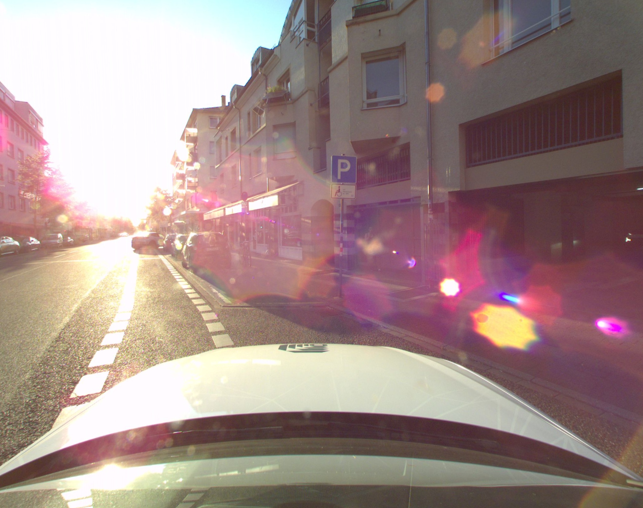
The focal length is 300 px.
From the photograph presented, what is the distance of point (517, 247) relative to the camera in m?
9.77

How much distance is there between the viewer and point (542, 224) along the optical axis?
1006 centimetres

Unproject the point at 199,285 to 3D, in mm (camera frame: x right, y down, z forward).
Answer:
(-3755, 948, 8956)

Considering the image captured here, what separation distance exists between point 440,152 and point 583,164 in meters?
2.71

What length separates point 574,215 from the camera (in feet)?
36.2

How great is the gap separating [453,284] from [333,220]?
702 centimetres

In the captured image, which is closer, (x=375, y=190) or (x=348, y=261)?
(x=375, y=190)

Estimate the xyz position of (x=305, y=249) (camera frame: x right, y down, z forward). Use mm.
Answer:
(-733, -224, 13289)

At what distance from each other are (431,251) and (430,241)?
245 mm

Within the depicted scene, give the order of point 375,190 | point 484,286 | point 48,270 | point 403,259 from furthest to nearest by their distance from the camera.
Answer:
point 48,270 → point 403,259 → point 375,190 → point 484,286

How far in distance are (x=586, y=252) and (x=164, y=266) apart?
17.4 metres

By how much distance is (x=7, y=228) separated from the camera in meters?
31.5

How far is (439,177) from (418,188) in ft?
2.14

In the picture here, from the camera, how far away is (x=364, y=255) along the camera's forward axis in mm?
14829

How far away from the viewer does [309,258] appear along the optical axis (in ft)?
43.0

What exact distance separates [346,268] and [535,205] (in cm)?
636

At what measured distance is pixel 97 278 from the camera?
9.94 meters

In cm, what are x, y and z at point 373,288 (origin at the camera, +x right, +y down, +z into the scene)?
(129, 84, 781)

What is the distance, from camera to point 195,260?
37.6ft

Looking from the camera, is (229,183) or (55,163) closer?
(229,183)

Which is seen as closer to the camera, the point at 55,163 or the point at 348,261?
the point at 348,261

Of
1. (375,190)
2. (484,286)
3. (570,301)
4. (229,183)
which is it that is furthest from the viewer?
(229,183)

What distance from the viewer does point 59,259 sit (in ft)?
55.5
